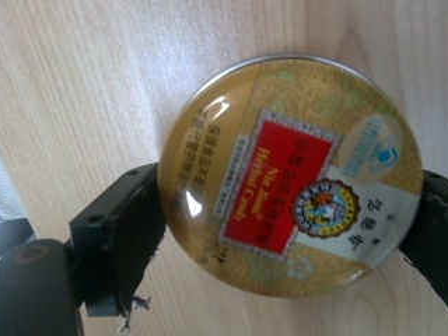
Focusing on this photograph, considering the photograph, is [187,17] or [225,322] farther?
[225,322]

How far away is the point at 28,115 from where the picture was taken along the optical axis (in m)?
0.111

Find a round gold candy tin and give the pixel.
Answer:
(290, 174)

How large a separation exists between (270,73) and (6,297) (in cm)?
6.3

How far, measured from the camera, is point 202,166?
74 millimetres

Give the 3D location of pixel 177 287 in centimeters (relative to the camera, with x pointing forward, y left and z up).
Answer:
(13.1, 2.0, -5.1)

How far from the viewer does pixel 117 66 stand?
0.099 meters

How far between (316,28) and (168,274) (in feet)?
0.353

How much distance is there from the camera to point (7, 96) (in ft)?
0.357

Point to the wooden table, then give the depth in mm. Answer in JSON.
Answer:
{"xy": [56, 84], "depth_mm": 105}

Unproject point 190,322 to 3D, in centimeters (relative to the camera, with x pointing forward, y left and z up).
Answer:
(13.7, 1.4, -6.9)

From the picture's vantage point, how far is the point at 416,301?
0.116m

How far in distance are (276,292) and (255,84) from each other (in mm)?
56

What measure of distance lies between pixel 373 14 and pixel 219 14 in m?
0.044

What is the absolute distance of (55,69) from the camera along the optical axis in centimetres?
10.3

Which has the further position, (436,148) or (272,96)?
(436,148)

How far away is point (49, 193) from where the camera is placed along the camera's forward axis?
0.400 feet

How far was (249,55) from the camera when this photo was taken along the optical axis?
92 millimetres

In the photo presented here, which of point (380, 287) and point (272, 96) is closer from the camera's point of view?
point (272, 96)
